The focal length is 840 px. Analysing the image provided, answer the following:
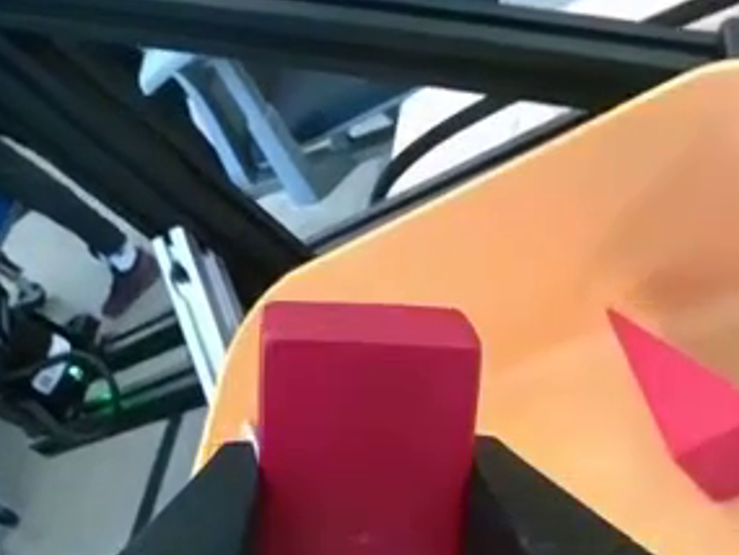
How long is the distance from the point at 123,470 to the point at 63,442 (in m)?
1.682

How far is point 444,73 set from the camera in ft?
0.895

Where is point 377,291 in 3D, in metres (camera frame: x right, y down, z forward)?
(0.002, 0.006, 0.314)

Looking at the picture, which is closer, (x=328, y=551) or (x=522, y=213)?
(x=328, y=551)

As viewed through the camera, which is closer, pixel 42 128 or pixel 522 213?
pixel 522 213

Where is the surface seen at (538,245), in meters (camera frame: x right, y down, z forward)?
(0.054, -0.010, 0.285)

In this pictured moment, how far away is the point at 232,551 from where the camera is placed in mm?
72

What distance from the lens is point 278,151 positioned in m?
1.331

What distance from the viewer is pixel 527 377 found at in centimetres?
31.7

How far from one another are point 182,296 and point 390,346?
280 mm

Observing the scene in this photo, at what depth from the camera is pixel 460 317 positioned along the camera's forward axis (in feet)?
0.336

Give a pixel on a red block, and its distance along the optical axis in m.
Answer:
[366, 475], 0.093 m

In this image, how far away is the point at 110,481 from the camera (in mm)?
2110

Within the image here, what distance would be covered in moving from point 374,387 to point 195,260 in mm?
272

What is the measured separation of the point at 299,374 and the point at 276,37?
20.3cm

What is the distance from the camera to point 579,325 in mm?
307

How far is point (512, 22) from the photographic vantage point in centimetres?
27.0

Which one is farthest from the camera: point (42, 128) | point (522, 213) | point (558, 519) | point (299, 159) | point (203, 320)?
point (299, 159)
